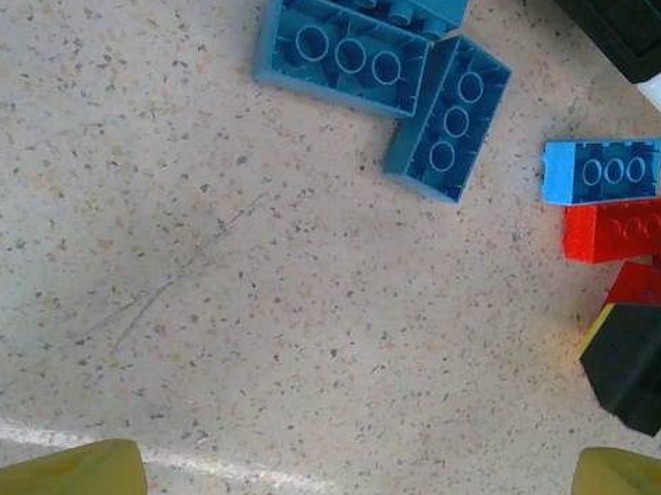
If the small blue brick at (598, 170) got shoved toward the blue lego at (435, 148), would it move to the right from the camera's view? no
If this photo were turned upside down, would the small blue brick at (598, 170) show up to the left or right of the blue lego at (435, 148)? left
